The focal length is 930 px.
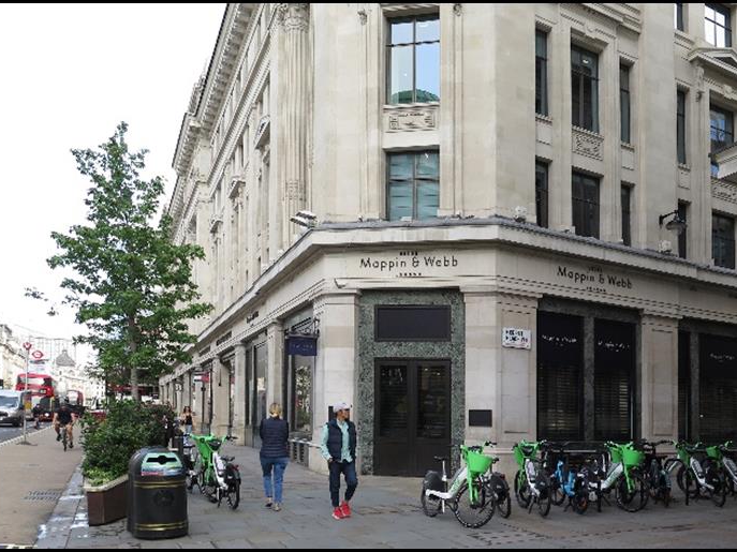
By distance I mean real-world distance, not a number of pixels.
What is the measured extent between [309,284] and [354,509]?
9275mm

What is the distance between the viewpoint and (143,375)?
35.8 m

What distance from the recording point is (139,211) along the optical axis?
1252 inches

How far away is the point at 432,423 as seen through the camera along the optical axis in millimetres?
21019

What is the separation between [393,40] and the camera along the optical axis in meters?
22.7

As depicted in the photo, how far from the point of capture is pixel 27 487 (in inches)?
771

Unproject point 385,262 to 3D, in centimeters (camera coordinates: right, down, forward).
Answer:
(40, -32, 2155)

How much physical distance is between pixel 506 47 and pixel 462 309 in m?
6.25

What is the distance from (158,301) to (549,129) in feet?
51.4

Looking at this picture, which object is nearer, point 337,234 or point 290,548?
point 290,548

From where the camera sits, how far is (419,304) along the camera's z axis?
70.0 ft

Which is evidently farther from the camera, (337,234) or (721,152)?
(337,234)

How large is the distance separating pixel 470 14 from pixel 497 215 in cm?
487

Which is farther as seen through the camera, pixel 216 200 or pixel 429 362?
pixel 216 200

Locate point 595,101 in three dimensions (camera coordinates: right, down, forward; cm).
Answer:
(599, -461, 2448)

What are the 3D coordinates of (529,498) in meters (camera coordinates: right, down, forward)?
(2.59, 3.59, 14.94)

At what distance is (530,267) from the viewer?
21.7m

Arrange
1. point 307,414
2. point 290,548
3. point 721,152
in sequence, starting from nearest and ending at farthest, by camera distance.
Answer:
point 290,548
point 721,152
point 307,414

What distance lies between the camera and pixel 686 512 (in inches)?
587

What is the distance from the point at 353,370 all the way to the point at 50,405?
5874cm

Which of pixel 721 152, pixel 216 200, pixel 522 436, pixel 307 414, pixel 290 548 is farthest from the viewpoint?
pixel 216 200

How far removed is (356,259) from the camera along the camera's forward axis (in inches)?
856

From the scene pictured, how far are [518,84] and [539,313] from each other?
5.45 m
